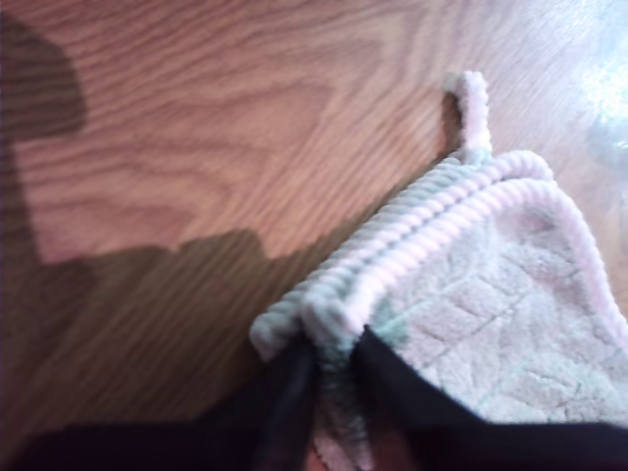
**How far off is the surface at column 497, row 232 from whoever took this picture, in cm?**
17.1 cm

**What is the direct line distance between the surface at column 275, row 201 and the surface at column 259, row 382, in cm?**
6.9 cm

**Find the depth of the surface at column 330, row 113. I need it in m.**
0.166 m

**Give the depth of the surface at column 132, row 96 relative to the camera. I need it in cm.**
12.8 cm

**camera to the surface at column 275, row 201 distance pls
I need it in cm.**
14.9 cm

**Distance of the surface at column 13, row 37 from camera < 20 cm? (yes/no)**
yes

